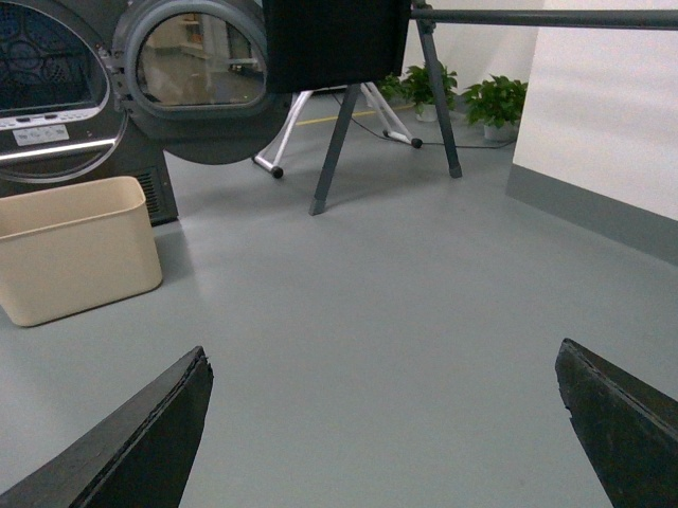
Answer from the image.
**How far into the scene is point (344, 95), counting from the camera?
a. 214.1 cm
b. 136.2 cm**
b

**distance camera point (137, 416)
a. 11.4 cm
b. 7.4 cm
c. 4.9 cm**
b

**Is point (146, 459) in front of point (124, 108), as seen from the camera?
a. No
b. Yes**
b

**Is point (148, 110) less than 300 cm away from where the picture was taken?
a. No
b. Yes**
b

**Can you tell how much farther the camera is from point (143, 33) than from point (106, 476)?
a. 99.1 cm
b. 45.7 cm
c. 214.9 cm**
a

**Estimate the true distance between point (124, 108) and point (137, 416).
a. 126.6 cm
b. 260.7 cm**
a

